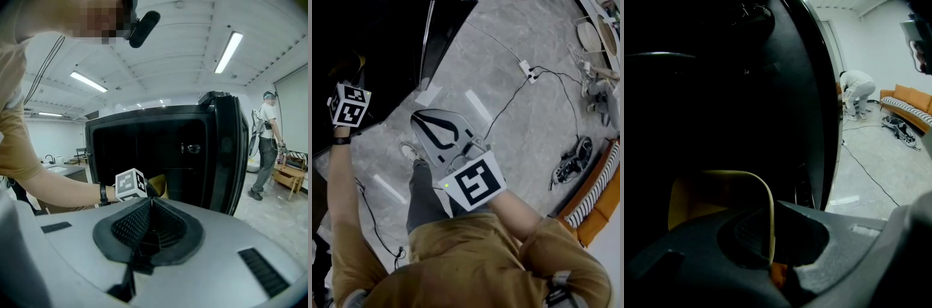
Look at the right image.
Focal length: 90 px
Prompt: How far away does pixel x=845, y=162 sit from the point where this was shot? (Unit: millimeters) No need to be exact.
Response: 932

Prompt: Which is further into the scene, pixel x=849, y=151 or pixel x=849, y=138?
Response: pixel x=849, y=138

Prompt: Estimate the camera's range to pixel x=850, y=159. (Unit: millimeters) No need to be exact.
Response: 926

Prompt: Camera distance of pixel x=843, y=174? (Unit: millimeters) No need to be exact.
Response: 829

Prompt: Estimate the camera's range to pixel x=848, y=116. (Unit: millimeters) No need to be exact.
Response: 1702

